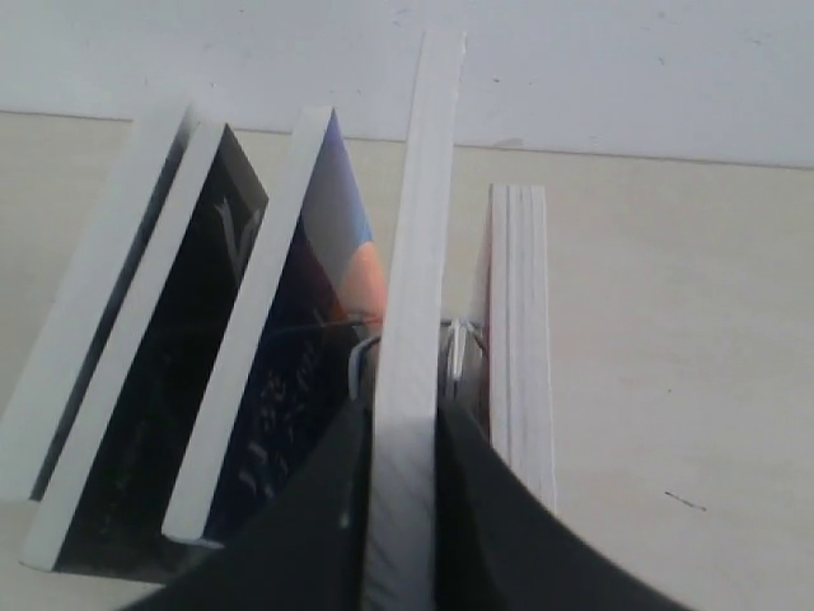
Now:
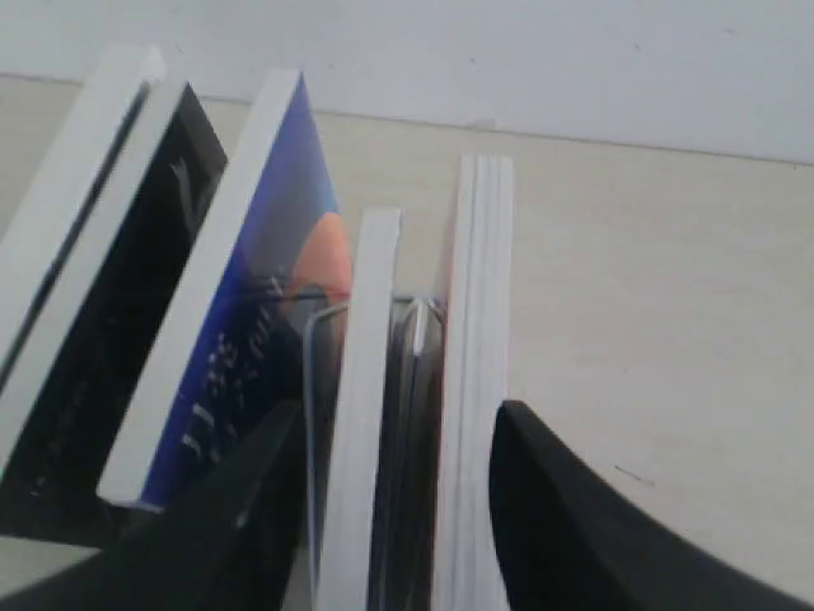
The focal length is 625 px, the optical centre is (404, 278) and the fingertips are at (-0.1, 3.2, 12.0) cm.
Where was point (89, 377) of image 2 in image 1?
[148, 416]
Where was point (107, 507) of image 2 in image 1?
[168, 545]
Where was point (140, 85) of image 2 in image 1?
[180, 128]
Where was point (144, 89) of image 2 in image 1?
[184, 132]
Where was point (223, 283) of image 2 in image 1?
[270, 318]
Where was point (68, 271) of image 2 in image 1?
[124, 311]
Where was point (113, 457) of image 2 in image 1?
[175, 493]
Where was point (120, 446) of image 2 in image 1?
[181, 481]
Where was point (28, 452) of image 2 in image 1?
[95, 492]
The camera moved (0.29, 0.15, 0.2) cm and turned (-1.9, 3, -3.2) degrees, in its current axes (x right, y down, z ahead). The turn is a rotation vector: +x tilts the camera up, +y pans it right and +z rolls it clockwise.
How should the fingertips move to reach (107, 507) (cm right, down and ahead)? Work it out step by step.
In image 1: (168, 545)
Lens distortion: small
Without the rotation = (168, 545) rotated by (1.9, -3, 3.2) degrees = (119, 512)
Shift in x = 119 - 107 = 12 px
Pixels from centre = 119 - 404 = -285 px
Depth = (focal length * move right - pixels from centre * move ahead) / shift = (625 * 0.29 - (-285) * 0.2) / 12 = (181.25 - (-57)) / 12 = 238.25 / 12 = 19.9 cm
Right of the camera ≈ -9.3 cm
Down from the camera ≈ 7.1 cm
From the fingertips = (right, down, depth) - fingertips = (-9.3, 7.1, 19.9) - (-0.1, 3.2, 12.0) = (-9.2, 3.9, 7.9) cm
Between the fingers? no
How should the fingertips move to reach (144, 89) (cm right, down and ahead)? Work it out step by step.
In image 1: (184, 132)
Lens distortion: small, but there's too little parallax to triangulate reliably
Estimated depth ≈ 21.1 cm
Right of the camera = (x - centre x) * depth / focal length = (144 - 404) * 21.1 / 625 = -8.8 cm
Down from the camera = (y - centre y) * depth / focal length = (89 - 278) * 21.1 / 625 = -6.4 cm
From the fingertips = (right, down, depth) - fingertips = (-8.8, -6.4, 21.1) - (-0.1, 3.2, 12.0) = (-8.7, -9.6, 9.1) cm
Between the fingers? no
